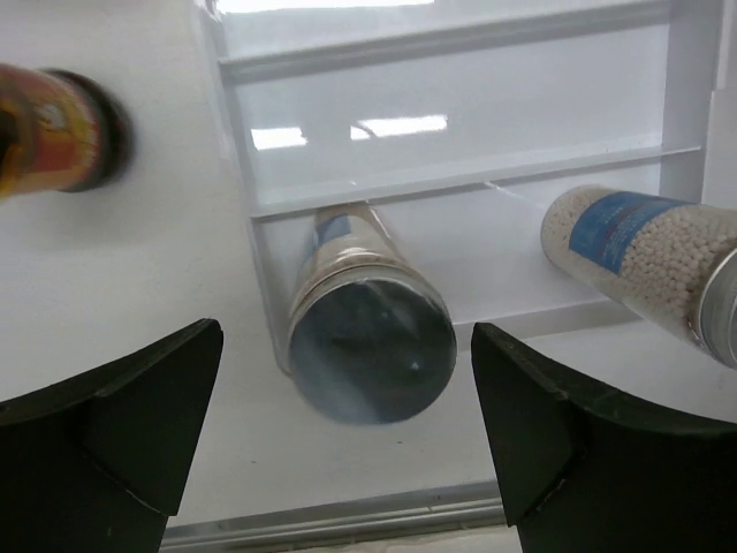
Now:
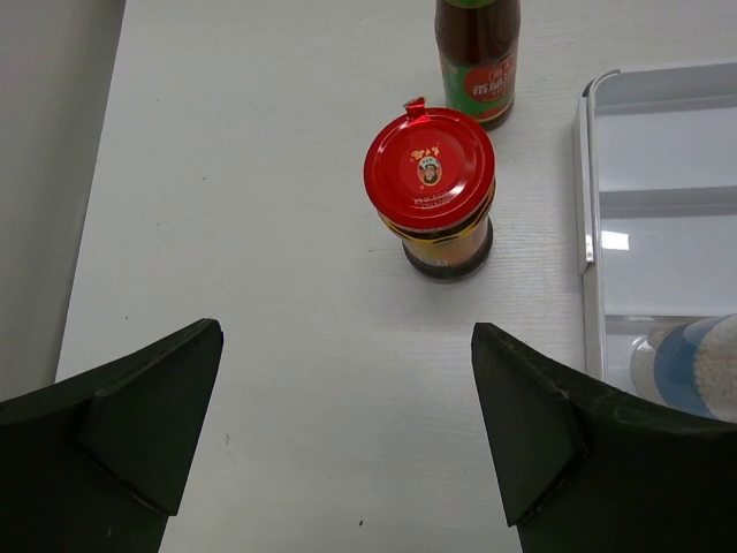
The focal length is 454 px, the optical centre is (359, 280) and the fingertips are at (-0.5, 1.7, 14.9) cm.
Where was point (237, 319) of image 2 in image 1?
out of view
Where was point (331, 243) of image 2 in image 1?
out of view
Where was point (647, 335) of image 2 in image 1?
[313, 226]
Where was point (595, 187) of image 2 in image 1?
[215, 56]
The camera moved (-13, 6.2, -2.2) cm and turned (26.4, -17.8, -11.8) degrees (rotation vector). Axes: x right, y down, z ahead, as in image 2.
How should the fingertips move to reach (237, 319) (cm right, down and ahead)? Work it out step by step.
In image 1: out of view, so can't triangulate
Depth by eye ≈ 38.8 cm
Right of the camera = (x − centre x) × depth ÷ focal length = (237 − 359) × 38.8 ÷ 454 = -10.4 cm
Down from the camera = (y − centre y) × depth ÷ focal length = (319 − 280) × 38.8 ÷ 454 = 3.3 cm
From the fingertips = (right, down, depth) − fingertips = (-10.4, 3.3, 38.8) − (-0.5, 1.7, 14.9) = (-9.9, 1.6, 23.9) cm
Between the fingers? no
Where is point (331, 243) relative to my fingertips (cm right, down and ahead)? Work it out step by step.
In image 1: out of view, so can't triangulate
Depth by eye ≈ 37.9 cm
Right of the camera = (x − centre x) × depth ÷ focal length = (331 − 359) × 37.9 ÷ 454 = -2.3 cm
Down from the camera = (y − centre y) × depth ÷ focal length = (243 − 280) × 37.9 ÷ 454 = -3.1 cm
From the fingertips = (right, down, depth) − fingertips = (-2.3, -3.1, 37.9) − (-0.5, 1.7, 14.9) = (-1.8, -4.8, 23.0) cm
Between the fingers? no
